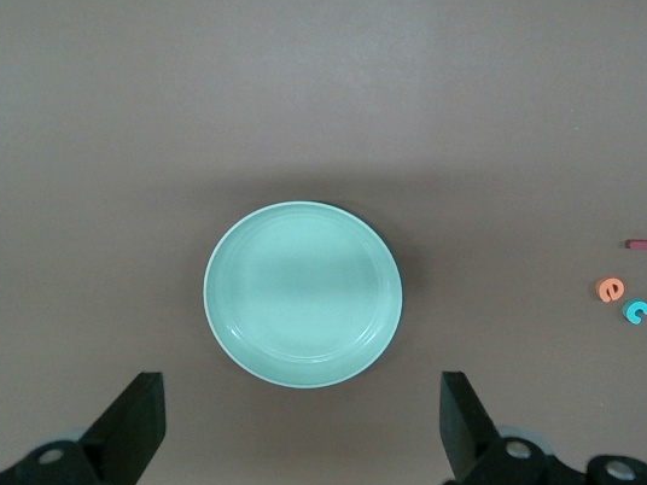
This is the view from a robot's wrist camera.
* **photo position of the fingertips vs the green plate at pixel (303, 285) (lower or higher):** Lower.
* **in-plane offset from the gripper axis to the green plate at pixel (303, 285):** Left: 2.1 cm, down: 4.7 cm.
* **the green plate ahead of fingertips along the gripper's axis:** 31.3 cm.
